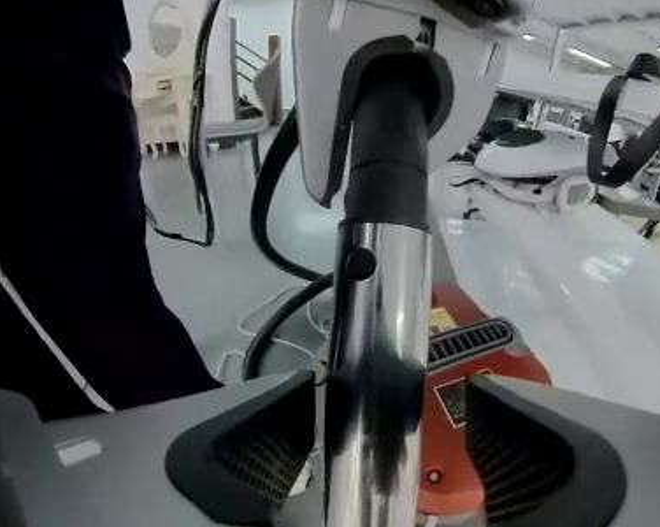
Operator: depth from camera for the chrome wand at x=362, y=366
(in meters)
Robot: 0.095 m
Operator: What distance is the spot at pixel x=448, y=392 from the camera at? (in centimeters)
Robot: 20.6 cm
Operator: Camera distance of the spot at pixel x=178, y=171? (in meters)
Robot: 2.126 m
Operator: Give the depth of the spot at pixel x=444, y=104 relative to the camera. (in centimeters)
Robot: 9.9 cm
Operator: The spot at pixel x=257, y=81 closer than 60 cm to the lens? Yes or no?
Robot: no
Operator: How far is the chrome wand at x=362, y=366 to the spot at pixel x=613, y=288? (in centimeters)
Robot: 64.7 cm
